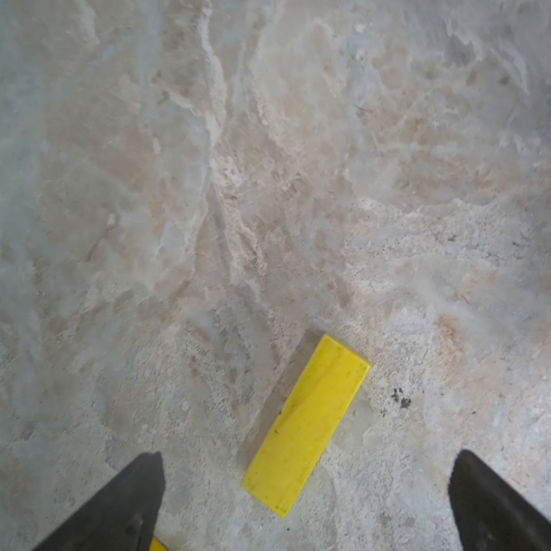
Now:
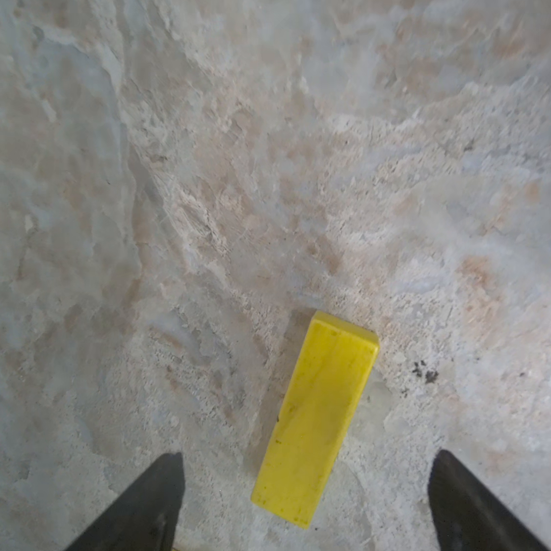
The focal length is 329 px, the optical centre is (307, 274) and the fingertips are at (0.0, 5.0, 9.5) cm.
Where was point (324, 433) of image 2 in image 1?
[316, 431]
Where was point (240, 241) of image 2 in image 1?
[277, 268]
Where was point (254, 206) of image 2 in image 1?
[294, 246]
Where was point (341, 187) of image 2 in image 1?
[360, 246]
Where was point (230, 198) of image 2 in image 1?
[277, 236]
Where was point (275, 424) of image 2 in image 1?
[276, 417]
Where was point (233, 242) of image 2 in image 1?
[272, 268]
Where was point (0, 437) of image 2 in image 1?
[16, 394]
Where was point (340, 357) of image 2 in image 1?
[340, 368]
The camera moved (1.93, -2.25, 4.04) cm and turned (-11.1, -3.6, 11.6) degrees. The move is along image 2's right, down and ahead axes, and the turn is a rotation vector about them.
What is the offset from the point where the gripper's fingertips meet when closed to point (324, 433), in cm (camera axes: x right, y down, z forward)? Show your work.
In image 1: (316, 431)
Lens distortion: small
Without the rotation = (316, 431) rotated by (11.1, 3.6, -11.6) degrees = (359, 353)
Parallax in y = 353 - 433 = -80 px
Pixels from centre = 353 - 274 = 79 px
Depth = (focal length * move down - pixels from centre * move ahead) / parallax = (329 * (-2.25) - 79 * 4.04) / (-80) = (-740.25 - 319.16) / (-80) = -1059.41 / (-80) = 13.2 cm
Right of the camera ≈ 0.7 cm
Down from the camera ≈ 6.0 cm
From the fingertips = (right, down, depth) - fingertips = (0.7, 6.0, 13.2) - (0.0, 5.0, 9.5) = (0.7, 1.0, 3.7) cm
Between the fingers? no
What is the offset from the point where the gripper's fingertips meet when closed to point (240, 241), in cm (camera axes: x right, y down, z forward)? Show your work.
In image 1: (277, 268)
Lens distortion: small
Without the rotation = (277, 268) rotated by (11.1, 3.6, -11.6) degrees = (290, 208)
Parallax in x = 290 - 240 = 50 px
Pixels from centre = 290 - 307 = -17 px
Depth = (focal length * move right - pixels from centre * move ahead) / parallax = (329 * 1.93 - (-17) * 4.04) / 50 = (634.97 - (-68.68)) / 50 = 703.65 / 50 = 14.1 cm
Right of the camera = (x - centre x) * depth / focal length = (240 - 307) * 14.1 / 329 = -2.9 cm
Down from the camera = (y - centre y) * depth / focal length = (241 - 274) * 14.1 / 329 = -1.4 cm
From the fingertips = (right, down, depth) - fingertips = (-2.9, -1.4, 14.1) - (0.0, 5.0, 9.5) = (-2.9, -6.4, 4.6) cm
Between the fingers? no
